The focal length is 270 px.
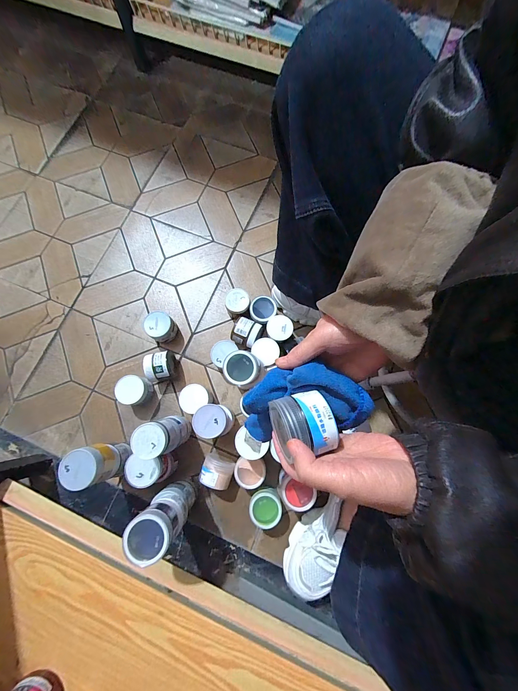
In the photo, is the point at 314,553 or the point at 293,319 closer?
the point at 314,553

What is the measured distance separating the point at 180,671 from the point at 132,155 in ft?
3.511

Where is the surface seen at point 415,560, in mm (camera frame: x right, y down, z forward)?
(106, 145, 181)

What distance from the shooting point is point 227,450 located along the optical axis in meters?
0.561

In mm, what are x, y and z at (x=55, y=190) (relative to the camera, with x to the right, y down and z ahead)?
(-541, -412, 709)

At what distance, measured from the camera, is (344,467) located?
202mm

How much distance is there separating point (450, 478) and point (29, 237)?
93.6 cm

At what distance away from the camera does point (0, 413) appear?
1.890 feet

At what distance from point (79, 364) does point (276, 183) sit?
2.158 feet

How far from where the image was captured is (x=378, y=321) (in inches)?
9.14

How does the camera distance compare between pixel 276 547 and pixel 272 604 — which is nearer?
pixel 272 604

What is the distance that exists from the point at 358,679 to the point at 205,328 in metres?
0.636

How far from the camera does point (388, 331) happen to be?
23.0cm

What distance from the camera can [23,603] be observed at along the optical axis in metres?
0.399

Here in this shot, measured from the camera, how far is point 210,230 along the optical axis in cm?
68.0

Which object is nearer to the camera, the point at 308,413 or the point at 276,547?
the point at 308,413

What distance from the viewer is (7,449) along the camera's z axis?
0.556m

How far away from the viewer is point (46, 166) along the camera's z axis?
73.2cm

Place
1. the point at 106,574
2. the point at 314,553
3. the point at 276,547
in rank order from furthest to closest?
the point at 276,547, the point at 314,553, the point at 106,574

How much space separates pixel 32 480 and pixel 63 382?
0.636 feet

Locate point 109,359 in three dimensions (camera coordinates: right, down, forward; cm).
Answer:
(-34.1, 3.1, 60.9)

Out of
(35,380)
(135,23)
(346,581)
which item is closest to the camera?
(346,581)

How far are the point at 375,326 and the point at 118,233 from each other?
689 mm
